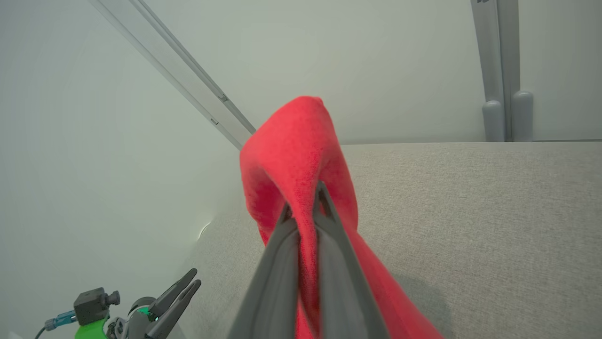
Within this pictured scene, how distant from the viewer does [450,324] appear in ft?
0.675

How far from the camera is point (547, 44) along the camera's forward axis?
0.384m

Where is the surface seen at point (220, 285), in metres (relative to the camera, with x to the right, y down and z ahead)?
(-0.151, 0.223, 0.432)

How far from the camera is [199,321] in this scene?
16.27 inches

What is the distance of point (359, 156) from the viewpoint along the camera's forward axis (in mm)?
435

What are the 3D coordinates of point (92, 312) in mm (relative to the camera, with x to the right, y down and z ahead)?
(-266, 186, 278)

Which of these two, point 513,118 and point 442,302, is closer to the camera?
point 442,302

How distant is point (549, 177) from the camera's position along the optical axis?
0.238m

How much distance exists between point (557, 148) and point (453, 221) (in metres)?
0.150

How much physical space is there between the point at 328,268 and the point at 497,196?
0.934 feet

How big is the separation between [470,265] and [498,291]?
30 mm

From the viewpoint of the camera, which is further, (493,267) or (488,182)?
(488,182)

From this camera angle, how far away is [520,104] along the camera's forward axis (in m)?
0.481

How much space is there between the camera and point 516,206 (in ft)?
0.779

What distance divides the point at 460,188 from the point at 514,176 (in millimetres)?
57

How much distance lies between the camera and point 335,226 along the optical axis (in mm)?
80

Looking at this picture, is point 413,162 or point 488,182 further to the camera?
point 413,162
